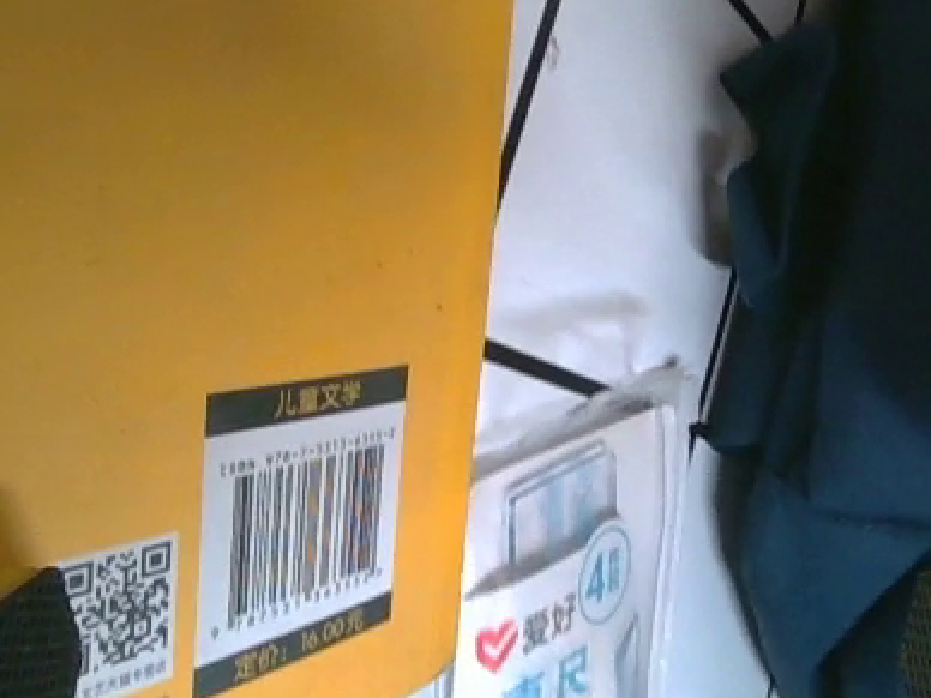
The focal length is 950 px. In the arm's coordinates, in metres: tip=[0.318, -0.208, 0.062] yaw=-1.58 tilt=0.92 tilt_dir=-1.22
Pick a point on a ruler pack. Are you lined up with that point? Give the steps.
Ruler pack: pixel (565, 651)
Going straight down, the gripper lands at: (243, 511)
Offset right in the image: about 0.088 m
Offset up in the image: about -0.065 m
Image right, in the arm's axes = (cos(yaw), sin(yaw)) = (cos(-1.58), sin(-1.58)) = (-0.009, -1.000)
Image up, in the arm's axes = (-sin(yaw), cos(yaw)) = (1.000, -0.009)
Move = offset right * image right + offset up * image up = 0.088 * (-0.009, -1.000) + (-0.065) * (1.000, -0.009) = (-0.066, -0.087) m
Target = tip + move = (0.318, -0.208) + (-0.066, -0.087) = (0.252, -0.295) m
Length of the move = sqrt((-0.066)^2 + (-0.087)^2) = 0.109 m
Lined up (within 0.02 m)? 0.109 >= 0.02, so no
